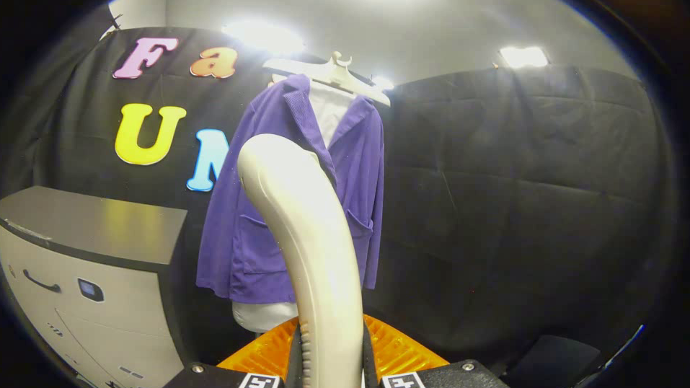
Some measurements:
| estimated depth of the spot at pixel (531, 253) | 57 centimetres |
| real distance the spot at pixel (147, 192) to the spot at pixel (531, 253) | 143 centimetres |
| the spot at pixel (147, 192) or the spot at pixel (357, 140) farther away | the spot at pixel (147, 192) |
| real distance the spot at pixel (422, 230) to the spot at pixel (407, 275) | 23 centimetres |
